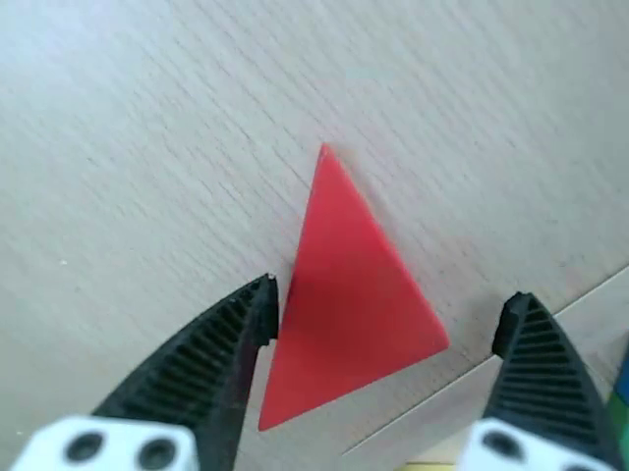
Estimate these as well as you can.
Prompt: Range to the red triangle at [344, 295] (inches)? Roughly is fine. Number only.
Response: 5

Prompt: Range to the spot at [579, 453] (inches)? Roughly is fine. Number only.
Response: 3

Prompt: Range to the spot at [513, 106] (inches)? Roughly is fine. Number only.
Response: 4

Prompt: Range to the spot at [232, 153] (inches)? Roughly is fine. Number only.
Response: 5

